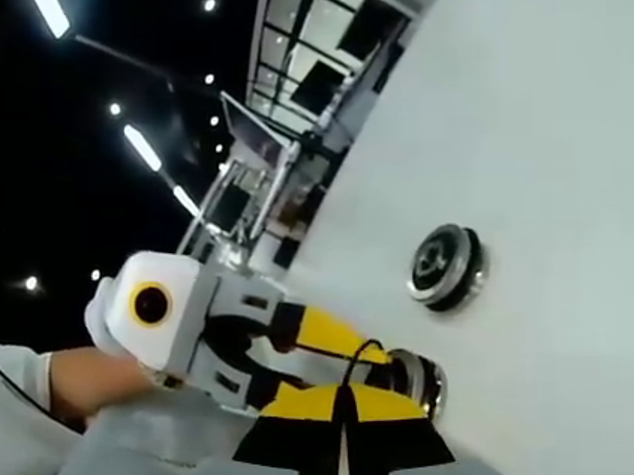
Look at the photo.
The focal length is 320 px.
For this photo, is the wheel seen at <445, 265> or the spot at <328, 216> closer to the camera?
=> The wheel seen at <445, 265>.
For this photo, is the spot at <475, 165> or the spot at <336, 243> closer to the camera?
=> The spot at <475, 165>.
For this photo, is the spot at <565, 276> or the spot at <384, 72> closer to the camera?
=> The spot at <565, 276>.
